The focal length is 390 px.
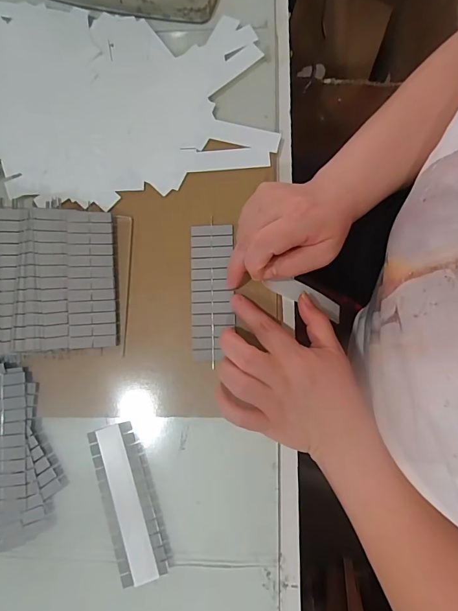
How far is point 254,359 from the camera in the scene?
0.298 meters

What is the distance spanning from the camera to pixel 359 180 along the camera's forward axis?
13.43 inches

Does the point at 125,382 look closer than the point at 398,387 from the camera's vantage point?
No

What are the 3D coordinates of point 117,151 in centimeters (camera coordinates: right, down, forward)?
(-11.0, -15.1, 37.9)

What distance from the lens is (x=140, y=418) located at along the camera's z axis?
1.123ft

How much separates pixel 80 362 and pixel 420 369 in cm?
27.7

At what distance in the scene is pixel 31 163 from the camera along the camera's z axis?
38.7 cm

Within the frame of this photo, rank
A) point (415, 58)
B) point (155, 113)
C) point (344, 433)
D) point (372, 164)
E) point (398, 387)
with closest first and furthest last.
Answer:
point (398, 387) < point (344, 433) < point (372, 164) < point (155, 113) < point (415, 58)

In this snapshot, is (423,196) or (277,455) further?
(277,455)

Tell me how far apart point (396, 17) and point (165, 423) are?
109.8 cm

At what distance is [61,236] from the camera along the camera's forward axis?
1.141 ft

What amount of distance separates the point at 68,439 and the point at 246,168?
300 mm

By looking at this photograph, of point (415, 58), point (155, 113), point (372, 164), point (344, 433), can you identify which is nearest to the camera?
point (344, 433)

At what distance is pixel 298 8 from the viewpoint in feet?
2.919

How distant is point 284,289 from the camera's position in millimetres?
349

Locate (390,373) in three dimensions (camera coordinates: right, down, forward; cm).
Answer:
(12.0, 5.1, 28.8)

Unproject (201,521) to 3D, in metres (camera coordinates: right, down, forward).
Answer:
(-0.024, 0.184, 0.329)

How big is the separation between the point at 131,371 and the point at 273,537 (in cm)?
18.5

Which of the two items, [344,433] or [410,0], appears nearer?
[344,433]

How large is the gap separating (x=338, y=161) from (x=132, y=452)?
317mm

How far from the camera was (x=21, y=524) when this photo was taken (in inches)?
12.87

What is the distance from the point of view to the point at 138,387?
1.132 feet

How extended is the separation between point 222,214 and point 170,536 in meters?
0.287
